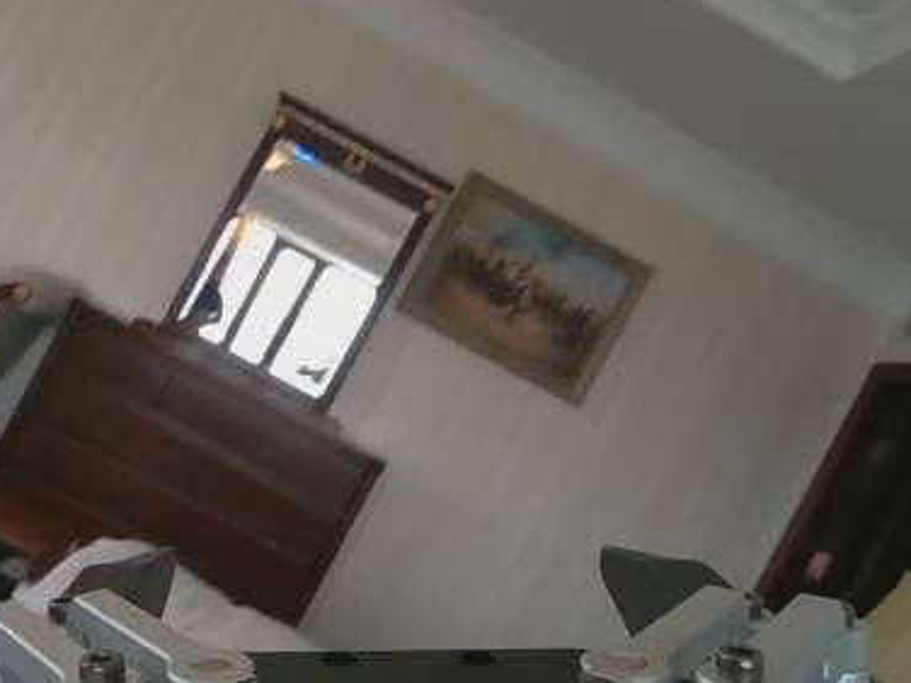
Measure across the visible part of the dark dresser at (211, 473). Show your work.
Physical size: about 111.3 cm
Edges: (34, 381), (341, 541)
Apparent size = sqrt((341 - 34)^2 + (541 - 381)^2) = 346 px
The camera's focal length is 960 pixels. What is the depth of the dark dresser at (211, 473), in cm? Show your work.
Distance = focal length * physical size / apparent size = 960 * 111.3 / 346 = 308.8 cm
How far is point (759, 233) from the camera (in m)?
3.622
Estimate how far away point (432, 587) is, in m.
3.566
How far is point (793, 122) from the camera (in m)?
3.055
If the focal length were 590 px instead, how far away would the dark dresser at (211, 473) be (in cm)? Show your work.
Distance = focal length * physical size / apparent size = 590 * 111.3 / 346 = 189.8 cm
